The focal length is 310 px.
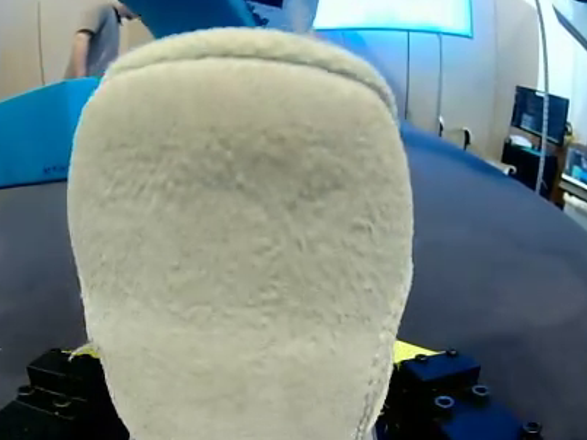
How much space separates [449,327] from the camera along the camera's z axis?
147 mm

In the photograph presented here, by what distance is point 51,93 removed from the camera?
28.5cm

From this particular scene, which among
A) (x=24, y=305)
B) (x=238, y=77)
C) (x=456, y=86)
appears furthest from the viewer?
(x=456, y=86)

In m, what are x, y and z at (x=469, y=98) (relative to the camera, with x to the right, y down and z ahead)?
(1.390, -0.921, 1.972)

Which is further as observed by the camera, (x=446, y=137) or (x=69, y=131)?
(x=446, y=137)

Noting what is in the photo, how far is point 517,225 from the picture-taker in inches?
10.11

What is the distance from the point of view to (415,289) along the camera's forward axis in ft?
0.578

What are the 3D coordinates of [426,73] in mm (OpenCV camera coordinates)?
(990, -1045, 1913)

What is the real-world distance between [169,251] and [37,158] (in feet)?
1.482

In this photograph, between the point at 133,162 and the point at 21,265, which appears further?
the point at 21,265

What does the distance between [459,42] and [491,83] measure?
430 mm

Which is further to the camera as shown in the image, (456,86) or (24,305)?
(456,86)

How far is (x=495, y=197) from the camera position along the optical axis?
0.318 metres

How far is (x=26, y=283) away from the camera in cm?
15.4

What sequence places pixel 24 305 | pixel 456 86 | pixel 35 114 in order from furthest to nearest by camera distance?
pixel 456 86, pixel 35 114, pixel 24 305

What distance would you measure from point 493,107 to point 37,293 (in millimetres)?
2760

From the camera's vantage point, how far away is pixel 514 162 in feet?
6.330

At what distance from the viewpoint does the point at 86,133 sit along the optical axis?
0.131 feet

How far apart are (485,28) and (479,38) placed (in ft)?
0.396

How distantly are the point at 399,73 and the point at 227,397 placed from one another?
2346mm

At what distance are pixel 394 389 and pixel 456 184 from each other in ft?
1.118

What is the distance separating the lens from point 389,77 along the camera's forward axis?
1.998 metres

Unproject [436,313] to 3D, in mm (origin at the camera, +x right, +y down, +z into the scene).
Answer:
(82, 52, 156)
